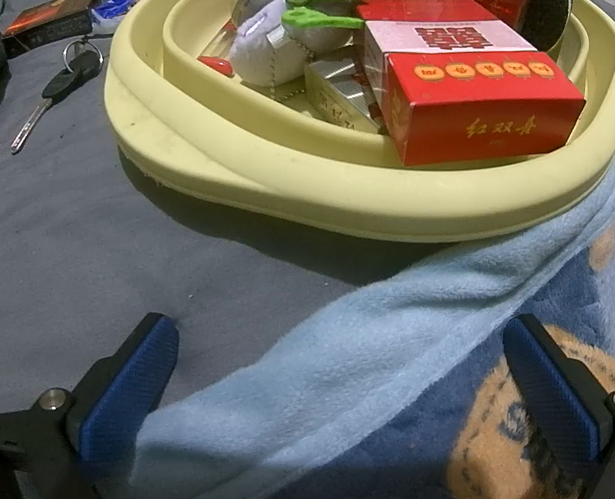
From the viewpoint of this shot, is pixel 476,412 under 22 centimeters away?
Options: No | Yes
Yes

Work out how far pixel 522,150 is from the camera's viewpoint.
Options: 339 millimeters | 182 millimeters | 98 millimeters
98 millimeters

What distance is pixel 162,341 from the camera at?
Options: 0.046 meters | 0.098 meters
0.098 meters

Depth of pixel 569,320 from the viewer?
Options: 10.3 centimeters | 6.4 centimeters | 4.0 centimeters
10.3 centimeters

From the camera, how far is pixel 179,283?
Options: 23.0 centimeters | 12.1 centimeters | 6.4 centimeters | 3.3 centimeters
12.1 centimeters

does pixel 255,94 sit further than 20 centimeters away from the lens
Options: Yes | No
No

